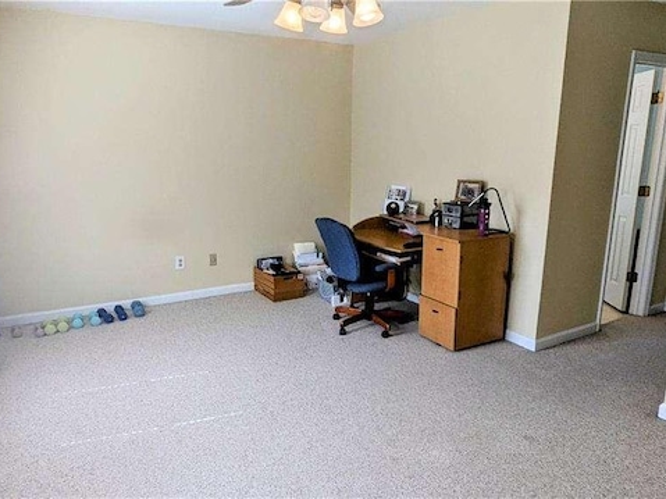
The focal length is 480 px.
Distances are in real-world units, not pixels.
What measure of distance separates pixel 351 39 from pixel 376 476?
3721 millimetres

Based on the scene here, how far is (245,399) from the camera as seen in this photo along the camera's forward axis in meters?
2.64

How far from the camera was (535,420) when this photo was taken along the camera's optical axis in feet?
8.16

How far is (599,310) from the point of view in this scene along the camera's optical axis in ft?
12.0

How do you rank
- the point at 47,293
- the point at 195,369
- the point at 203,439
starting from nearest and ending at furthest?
the point at 203,439
the point at 195,369
the point at 47,293

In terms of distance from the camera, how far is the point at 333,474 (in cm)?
206

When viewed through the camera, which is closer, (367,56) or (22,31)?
(22,31)

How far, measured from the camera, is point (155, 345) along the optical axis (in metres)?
3.34

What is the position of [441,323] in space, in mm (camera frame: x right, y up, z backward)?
(738, -504, -3340)

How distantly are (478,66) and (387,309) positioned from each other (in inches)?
78.8

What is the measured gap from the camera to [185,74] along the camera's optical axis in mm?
3931

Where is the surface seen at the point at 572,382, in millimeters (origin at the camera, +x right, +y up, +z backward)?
(1399, -783, -2891)

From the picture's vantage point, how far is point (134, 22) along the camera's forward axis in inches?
144

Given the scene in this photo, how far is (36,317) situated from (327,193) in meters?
2.77

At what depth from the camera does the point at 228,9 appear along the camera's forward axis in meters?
3.39

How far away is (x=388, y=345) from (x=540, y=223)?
50.9 inches

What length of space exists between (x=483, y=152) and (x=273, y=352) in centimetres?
206

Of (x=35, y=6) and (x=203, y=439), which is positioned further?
(x=35, y=6)

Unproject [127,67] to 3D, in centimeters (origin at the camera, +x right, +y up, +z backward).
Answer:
(-160, 141, -369)

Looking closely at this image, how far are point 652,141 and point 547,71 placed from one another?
143 centimetres

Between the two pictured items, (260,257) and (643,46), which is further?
(260,257)

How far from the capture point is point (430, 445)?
89.1 inches

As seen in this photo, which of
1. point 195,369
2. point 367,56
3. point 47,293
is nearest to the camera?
point 195,369
